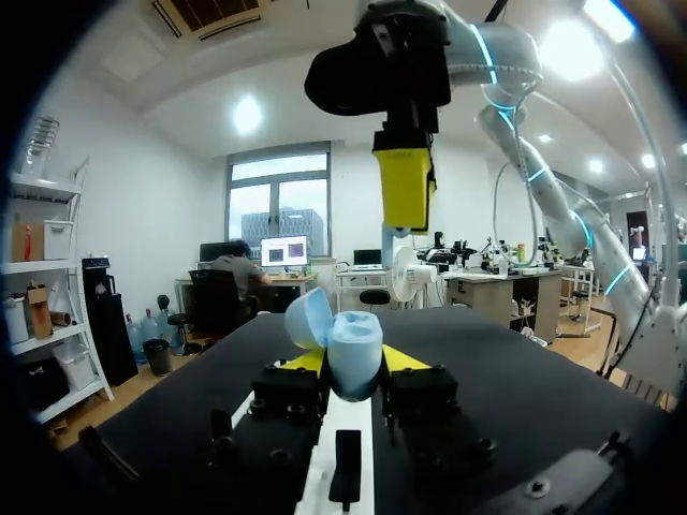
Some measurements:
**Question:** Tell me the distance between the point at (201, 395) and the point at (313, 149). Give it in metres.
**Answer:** 3.08m

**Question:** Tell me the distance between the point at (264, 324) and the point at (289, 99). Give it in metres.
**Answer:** 2.17m

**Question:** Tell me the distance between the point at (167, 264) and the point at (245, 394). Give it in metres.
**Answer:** 2.49m

